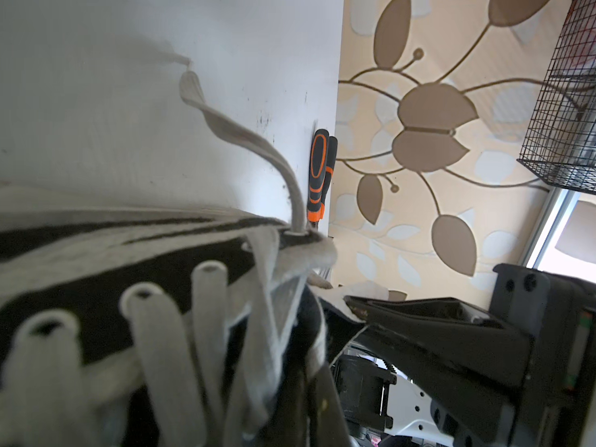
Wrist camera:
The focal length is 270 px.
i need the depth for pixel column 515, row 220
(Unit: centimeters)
The camera is 50.3 centimeters from pixel column 515, row 220.

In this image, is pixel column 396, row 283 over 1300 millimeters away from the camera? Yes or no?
no

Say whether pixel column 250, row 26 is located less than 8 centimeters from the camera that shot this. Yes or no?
no

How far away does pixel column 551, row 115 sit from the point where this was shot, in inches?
16.3 inches.

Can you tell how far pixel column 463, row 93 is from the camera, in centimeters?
Pixel column 463, row 93 sits about 44.9 centimeters away.

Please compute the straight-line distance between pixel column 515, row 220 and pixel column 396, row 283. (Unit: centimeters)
Roughly 27.4 centimeters in a straight line.

